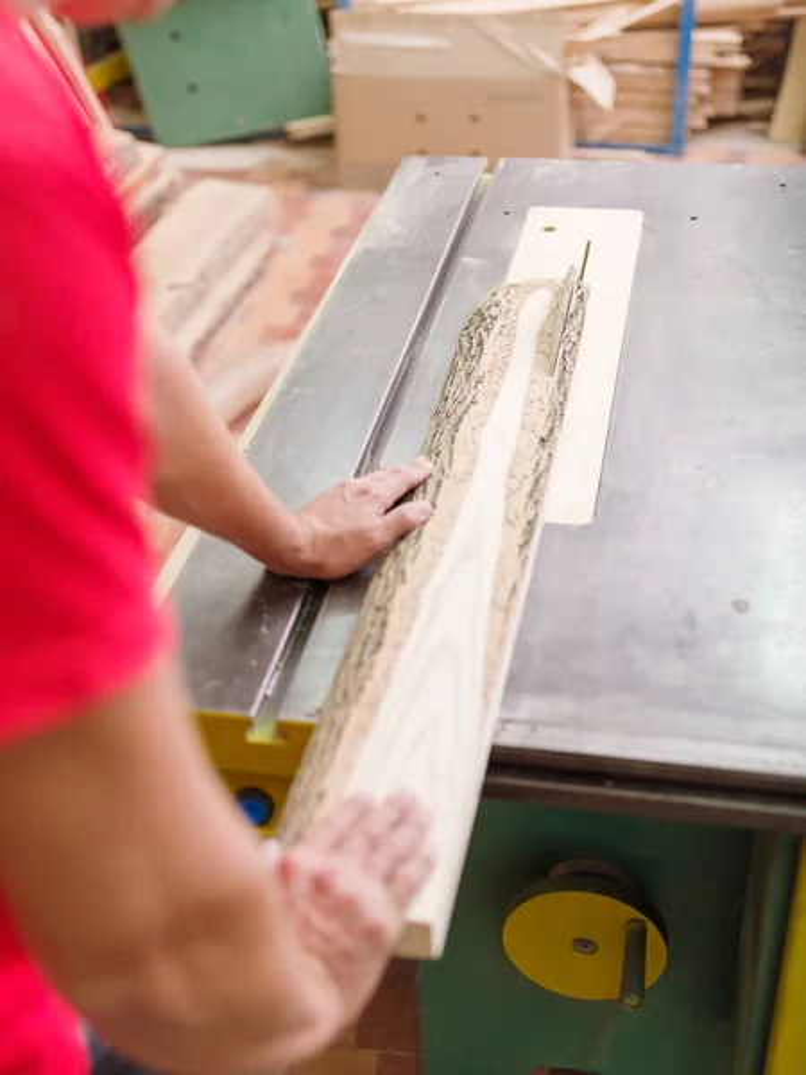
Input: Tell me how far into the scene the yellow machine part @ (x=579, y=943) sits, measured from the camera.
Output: 1.70 metres
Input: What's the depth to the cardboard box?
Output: 4.13 metres
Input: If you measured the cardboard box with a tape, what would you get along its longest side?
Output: 0.53 metres
